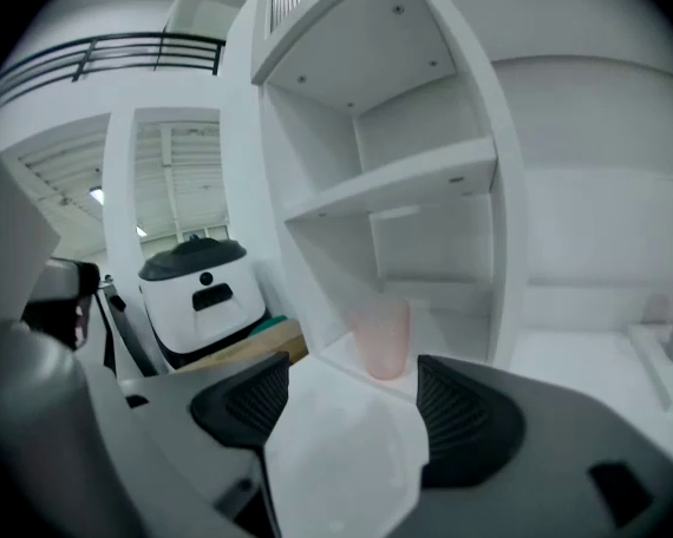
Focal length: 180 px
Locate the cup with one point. (381,339)
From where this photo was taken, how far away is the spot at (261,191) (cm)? Approx. 80.0 cm
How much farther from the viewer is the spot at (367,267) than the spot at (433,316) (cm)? Approx. 6.8 cm
